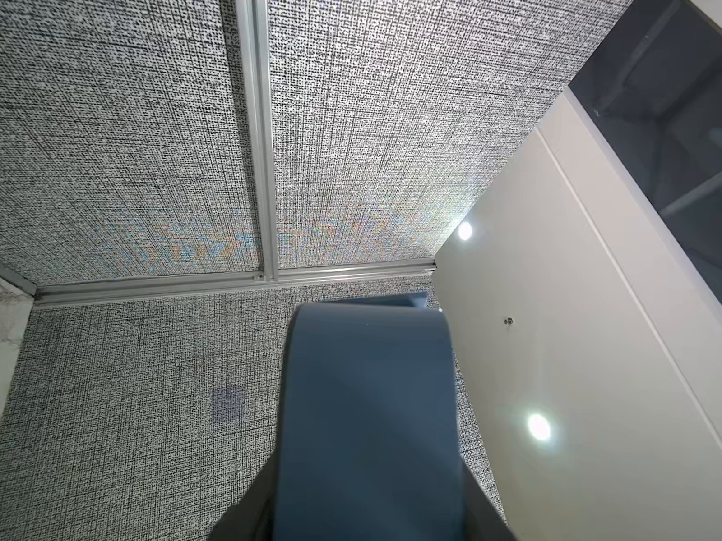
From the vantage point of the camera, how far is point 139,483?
1.835 feet

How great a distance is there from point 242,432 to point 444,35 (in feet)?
2.430

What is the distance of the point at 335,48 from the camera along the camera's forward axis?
375mm

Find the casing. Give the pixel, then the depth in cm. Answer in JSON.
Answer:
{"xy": [367, 422], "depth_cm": 7.6}

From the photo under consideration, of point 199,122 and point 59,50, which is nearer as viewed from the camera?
point 59,50

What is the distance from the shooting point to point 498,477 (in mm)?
2249

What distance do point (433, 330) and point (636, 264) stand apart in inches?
60.56

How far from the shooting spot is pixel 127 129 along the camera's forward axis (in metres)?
0.407

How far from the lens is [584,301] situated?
142.2cm

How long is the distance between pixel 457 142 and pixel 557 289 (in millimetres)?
1327

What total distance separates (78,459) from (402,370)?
0.777 metres

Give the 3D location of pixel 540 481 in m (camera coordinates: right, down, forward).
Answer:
(1.122, 1.237, 1.874)

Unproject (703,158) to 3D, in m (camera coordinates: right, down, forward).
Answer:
(1.533, -0.472, 1.363)

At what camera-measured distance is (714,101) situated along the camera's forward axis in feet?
4.318

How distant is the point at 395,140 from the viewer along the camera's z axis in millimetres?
511

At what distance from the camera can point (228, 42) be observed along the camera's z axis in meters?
0.348

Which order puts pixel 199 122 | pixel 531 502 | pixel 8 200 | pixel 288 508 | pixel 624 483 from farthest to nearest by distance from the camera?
1. pixel 531 502
2. pixel 624 483
3. pixel 8 200
4. pixel 199 122
5. pixel 288 508

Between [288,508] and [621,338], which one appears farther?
[621,338]
